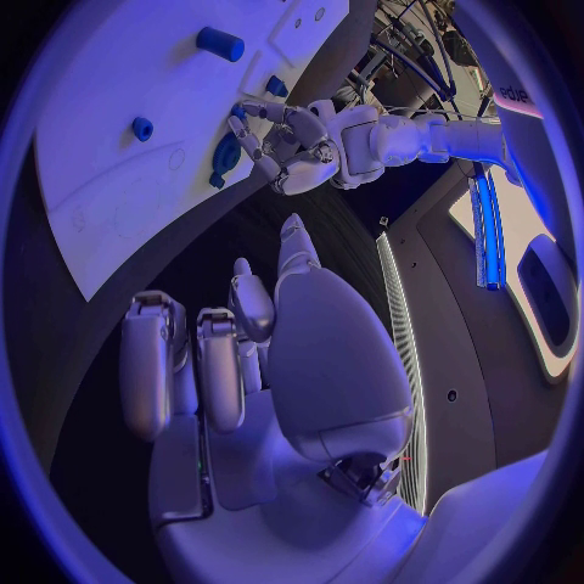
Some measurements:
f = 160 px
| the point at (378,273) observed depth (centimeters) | 220.3 |
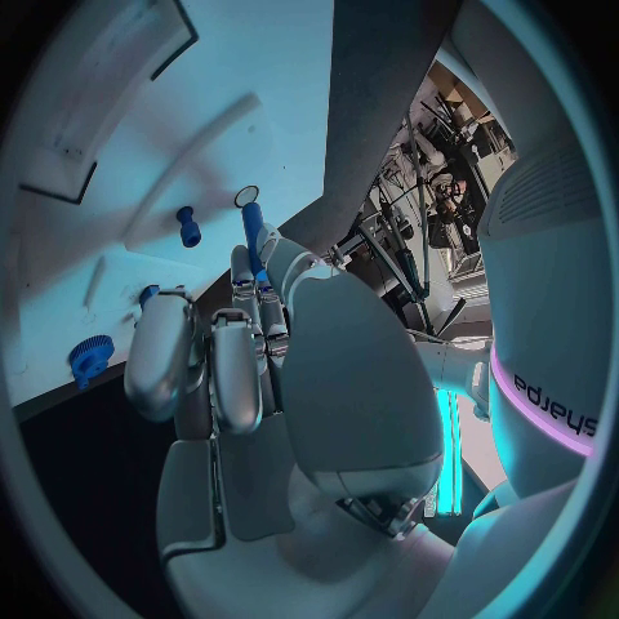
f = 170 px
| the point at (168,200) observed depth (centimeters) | 7.9 |
